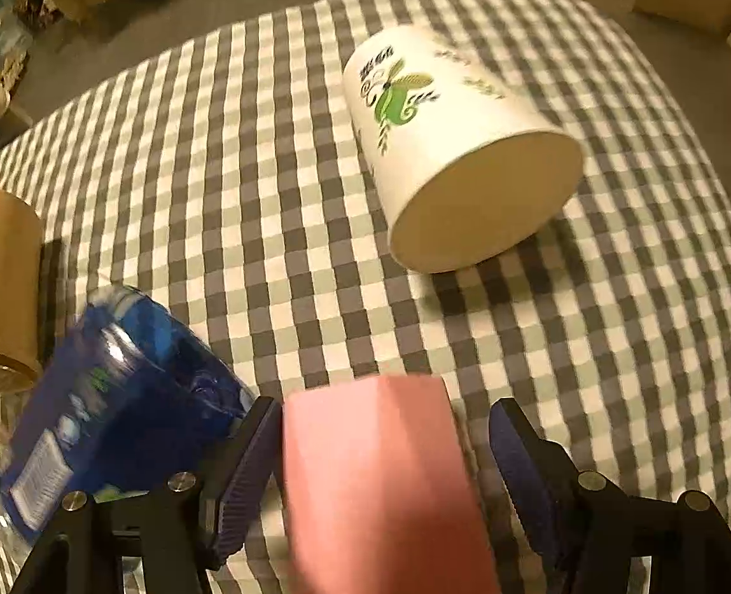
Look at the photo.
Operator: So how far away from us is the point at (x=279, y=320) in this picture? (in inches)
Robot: 6.1in.
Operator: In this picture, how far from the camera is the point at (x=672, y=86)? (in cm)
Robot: 75.9cm.
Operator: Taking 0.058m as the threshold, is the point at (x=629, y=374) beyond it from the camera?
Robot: Yep.
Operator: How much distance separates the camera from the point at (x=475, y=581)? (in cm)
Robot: 7.3cm.
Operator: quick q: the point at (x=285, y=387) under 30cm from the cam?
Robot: Yep.
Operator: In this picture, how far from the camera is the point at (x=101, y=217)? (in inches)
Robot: 7.0in.
